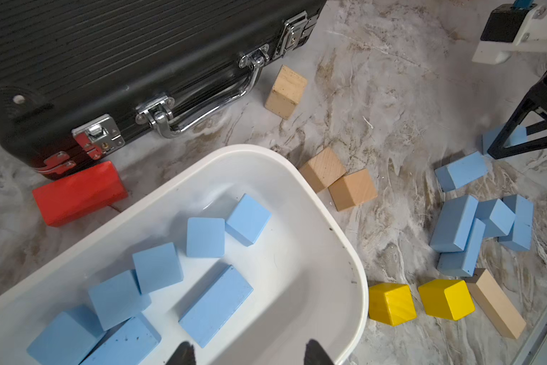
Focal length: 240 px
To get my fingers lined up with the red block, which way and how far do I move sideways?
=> left 13.9cm
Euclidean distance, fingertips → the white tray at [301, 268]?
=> about 14.9cm
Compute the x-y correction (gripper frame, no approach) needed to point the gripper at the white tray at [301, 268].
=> right 4.9cm and down 6.3cm
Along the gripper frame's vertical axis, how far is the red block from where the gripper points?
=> up 1.4cm
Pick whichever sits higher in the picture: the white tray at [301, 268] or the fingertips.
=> the white tray at [301, 268]
